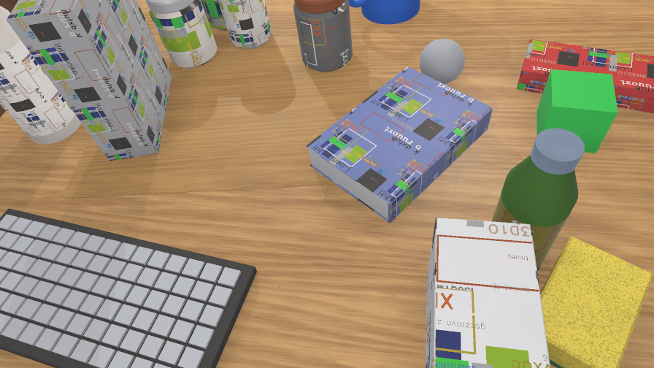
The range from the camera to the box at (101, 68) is 44.6 cm.
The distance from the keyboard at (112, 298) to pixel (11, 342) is 9.1 cm.
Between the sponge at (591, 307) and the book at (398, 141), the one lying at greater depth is the book.
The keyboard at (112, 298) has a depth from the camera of 41.5 cm.
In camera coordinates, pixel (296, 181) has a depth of 49.6 cm.
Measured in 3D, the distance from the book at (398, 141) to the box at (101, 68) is 30.9 cm.
